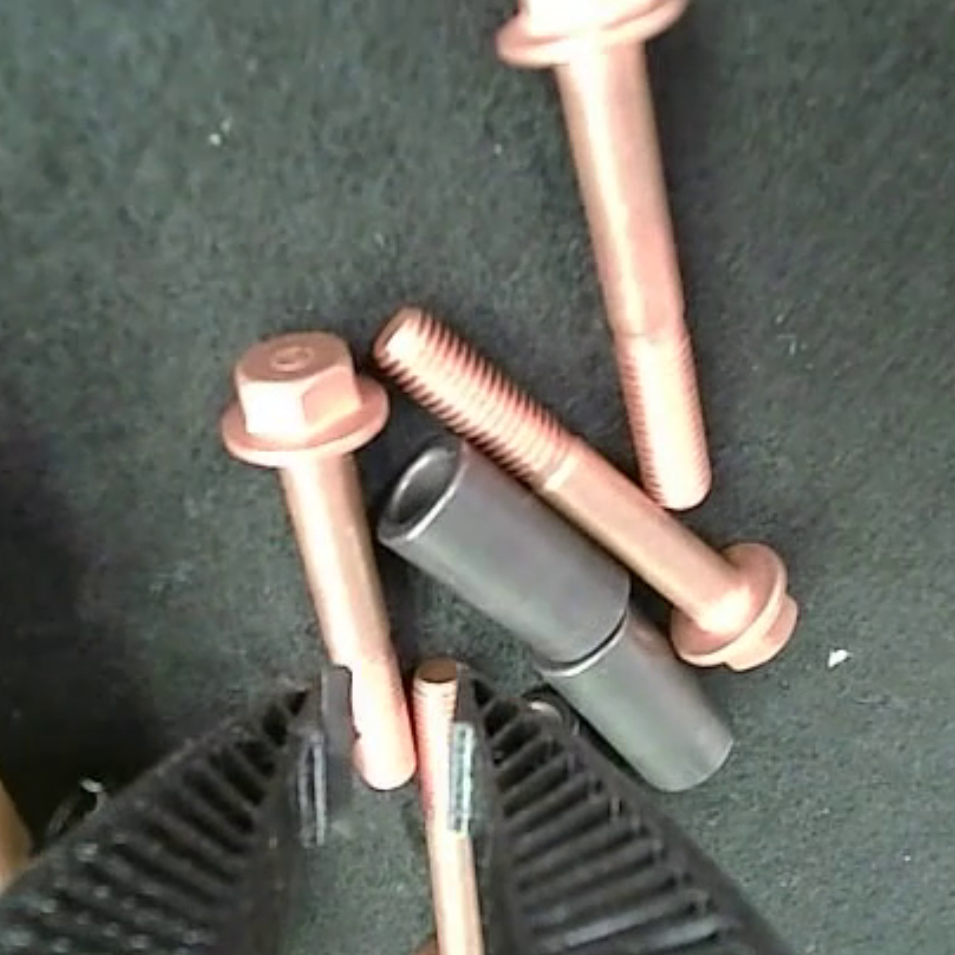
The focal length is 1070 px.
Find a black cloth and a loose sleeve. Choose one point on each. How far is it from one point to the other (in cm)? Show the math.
Black cloth: at (930, 284), depth ≈ 16.7 cm
Loose sleeve: at (502, 540), depth ≈ 16.2 cm
Offset across the image ≈ 7.7 cm
Depth offset = 16.7 - 16.2 = 0.5 cm
Straight-line distance = sqrt(offset across the image^2 + depth offset^2) = sqrt(7.7^2 + 0.5^2) = 7.7 cm
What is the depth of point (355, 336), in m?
0.156
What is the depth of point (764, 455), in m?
0.178
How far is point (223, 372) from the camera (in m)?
0.155
